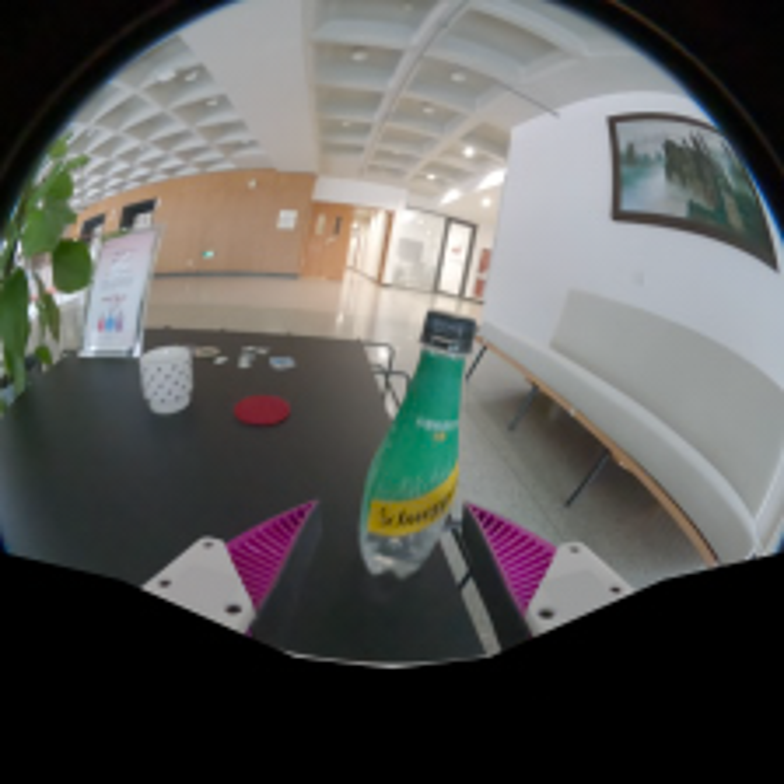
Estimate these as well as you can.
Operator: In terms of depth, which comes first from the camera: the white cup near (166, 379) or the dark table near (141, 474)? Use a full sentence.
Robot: Comparing the white cup near (166, 379) and the dark table near (141, 474), the smaller distance from the camera belongs to the dark table.
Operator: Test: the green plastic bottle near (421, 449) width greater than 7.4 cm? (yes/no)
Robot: no
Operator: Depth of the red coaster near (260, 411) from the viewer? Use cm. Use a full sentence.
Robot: The camera is separated from the red coaster near (260, 411) by 44.3 cm.
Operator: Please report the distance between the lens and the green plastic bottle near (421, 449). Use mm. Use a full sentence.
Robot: From the lens, the green plastic bottle near (421, 449) is about 183 mm away.
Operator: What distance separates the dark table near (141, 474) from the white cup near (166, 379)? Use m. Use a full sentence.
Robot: A string stretched from the dark table near (141, 474) to the white cup near (166, 379) would measure 0.153 m.
